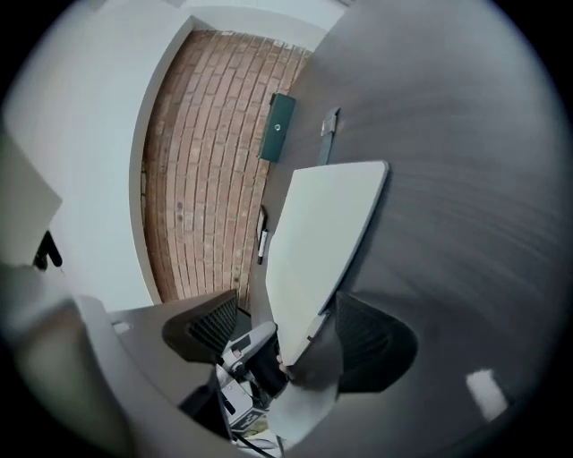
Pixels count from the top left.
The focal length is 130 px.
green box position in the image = (279, 126)
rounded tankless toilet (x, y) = Not in frame.
